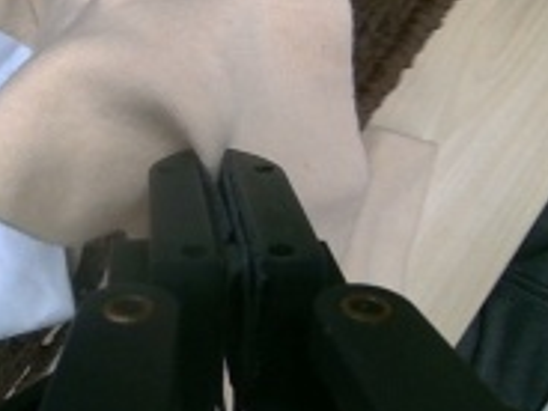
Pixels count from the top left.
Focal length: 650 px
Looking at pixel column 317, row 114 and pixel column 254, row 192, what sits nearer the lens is pixel column 254, row 192.
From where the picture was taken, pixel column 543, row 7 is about 14.4 inches away.
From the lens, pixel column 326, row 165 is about 6.0 inches away.
